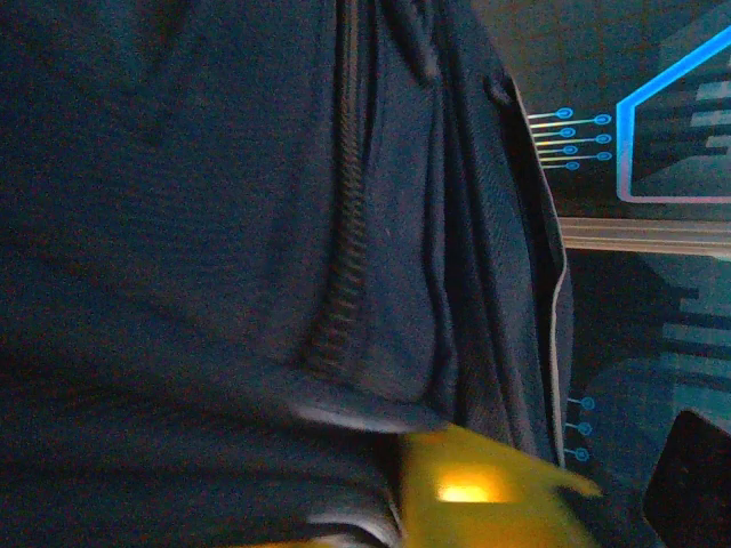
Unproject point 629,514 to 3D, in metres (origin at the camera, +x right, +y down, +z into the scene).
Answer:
(0.358, 0.326, 0.595)

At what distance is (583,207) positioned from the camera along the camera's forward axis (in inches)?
27.52

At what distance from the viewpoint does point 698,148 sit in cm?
51.5

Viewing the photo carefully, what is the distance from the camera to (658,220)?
26.54 inches

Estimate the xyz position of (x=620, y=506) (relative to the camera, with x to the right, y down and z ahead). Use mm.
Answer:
(350, 319, 602)

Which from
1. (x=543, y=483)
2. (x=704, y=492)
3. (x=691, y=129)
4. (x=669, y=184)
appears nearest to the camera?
(x=543, y=483)

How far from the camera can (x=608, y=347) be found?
0.677 m

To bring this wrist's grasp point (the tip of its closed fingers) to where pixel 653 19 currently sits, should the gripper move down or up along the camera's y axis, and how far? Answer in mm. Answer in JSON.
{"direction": "up", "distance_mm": 254}

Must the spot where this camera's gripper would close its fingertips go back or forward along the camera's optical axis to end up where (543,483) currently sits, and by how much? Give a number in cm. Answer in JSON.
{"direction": "back", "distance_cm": 3.0}

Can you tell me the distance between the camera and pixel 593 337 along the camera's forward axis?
69.2 cm

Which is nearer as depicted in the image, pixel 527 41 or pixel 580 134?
pixel 527 41

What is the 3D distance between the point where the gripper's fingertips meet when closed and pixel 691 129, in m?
0.571

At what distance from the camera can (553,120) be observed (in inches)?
20.93

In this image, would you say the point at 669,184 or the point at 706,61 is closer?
the point at 706,61

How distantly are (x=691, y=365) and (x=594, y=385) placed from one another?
0.129 metres

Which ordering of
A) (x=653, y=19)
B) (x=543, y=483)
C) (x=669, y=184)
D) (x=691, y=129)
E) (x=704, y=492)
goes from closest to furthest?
(x=543, y=483)
(x=704, y=492)
(x=653, y=19)
(x=691, y=129)
(x=669, y=184)

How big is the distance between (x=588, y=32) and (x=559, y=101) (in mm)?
96

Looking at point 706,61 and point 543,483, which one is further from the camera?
point 706,61

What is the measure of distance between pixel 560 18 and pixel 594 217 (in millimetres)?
398

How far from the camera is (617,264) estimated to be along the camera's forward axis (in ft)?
2.328

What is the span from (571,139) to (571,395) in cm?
37.9

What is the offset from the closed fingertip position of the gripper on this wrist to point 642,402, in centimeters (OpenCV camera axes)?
(39.7, 15.1, 53.9)

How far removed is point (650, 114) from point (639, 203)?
19.9 cm

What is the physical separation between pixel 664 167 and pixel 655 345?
0.857 feet

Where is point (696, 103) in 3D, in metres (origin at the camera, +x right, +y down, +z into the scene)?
(0.342, -0.176, 0.455)

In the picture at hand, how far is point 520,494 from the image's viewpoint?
63 millimetres

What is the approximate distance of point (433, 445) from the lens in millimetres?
76
